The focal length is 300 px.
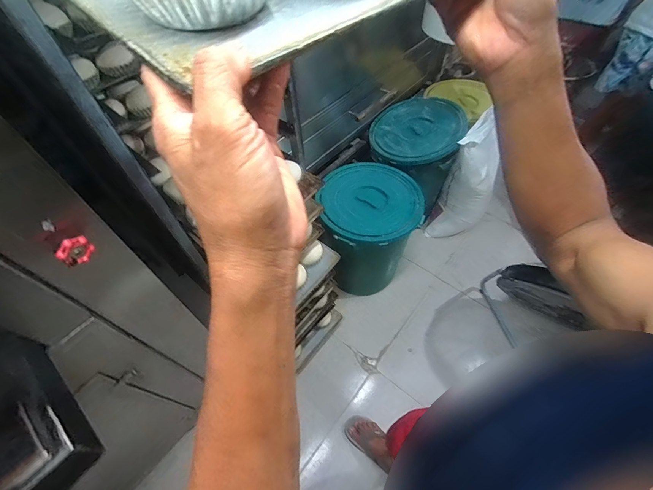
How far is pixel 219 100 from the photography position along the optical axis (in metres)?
0.13

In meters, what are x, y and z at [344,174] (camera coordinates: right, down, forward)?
(0.075, -0.299, 1.285)

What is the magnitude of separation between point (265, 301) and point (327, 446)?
1.25 m

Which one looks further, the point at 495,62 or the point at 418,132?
the point at 418,132

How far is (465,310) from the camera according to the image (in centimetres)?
146.3

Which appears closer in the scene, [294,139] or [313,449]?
[294,139]

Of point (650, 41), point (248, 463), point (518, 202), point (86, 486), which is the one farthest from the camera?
point (650, 41)

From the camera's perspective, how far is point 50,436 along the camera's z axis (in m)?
0.41

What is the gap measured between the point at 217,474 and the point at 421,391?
131.9 centimetres

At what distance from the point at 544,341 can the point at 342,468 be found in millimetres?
1003

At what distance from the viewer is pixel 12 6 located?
1.055ft

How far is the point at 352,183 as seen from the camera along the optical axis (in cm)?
128.1

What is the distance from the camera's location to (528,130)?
30.1 centimetres

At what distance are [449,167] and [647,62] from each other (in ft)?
3.58

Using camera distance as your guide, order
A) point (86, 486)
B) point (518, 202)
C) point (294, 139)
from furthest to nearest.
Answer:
point (86, 486), point (294, 139), point (518, 202)

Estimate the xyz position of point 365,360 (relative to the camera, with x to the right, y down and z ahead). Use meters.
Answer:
(0.174, 0.517, 1.354)

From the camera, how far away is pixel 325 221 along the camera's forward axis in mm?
1178

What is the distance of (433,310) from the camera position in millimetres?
1484

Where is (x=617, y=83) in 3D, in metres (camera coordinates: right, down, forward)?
(1.444, -0.804, 1.506)

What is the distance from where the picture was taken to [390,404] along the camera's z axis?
49.89 inches

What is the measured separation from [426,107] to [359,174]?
0.48m

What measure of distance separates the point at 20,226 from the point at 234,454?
519 mm

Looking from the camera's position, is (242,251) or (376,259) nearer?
(242,251)
